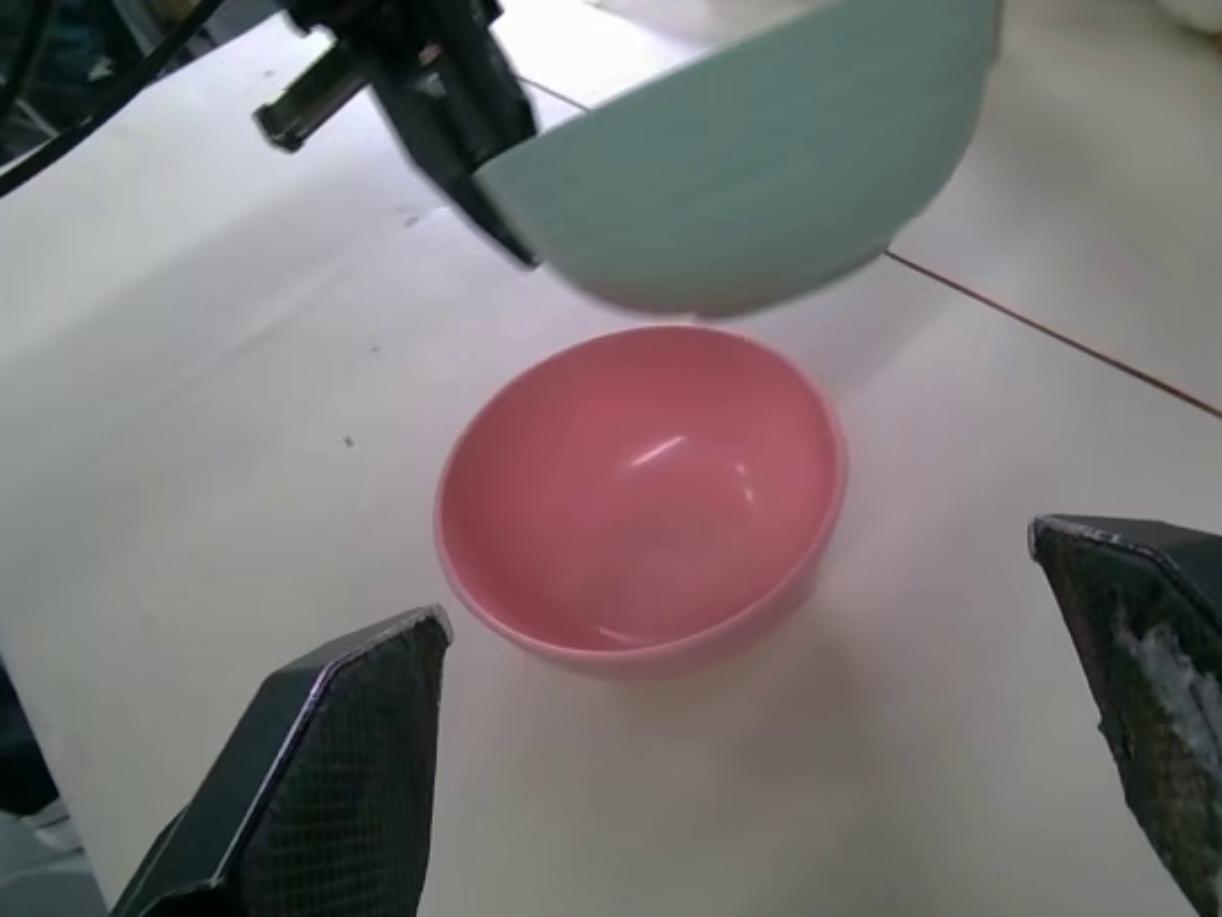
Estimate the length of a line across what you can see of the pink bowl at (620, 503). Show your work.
Real size: about 13.0 cm
Edges: (447, 573), (834, 419)
Size in the image = sqrt((834 - 447)^2 + (573 - 419)^2) = 417 px
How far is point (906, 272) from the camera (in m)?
0.398
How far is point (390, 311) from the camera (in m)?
0.427
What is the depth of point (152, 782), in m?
0.301
